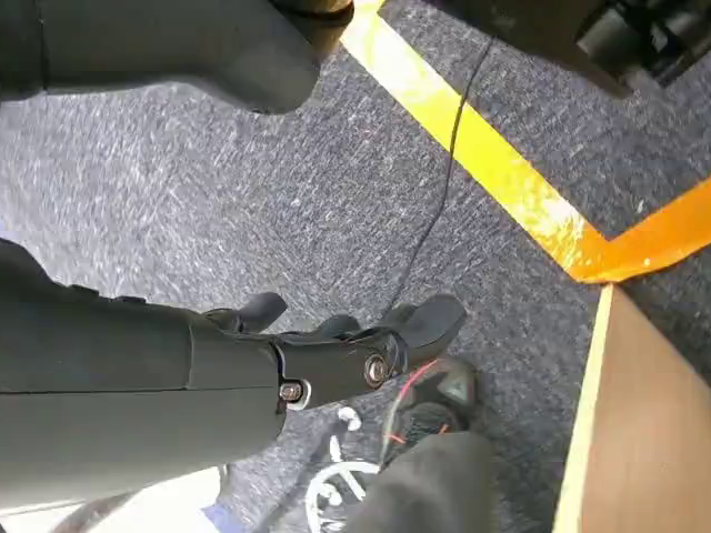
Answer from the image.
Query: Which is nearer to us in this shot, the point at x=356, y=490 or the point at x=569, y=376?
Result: point at x=569, y=376
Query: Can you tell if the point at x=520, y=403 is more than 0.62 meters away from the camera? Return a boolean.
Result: true
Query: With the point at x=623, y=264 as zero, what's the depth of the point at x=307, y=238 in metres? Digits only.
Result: 0.262
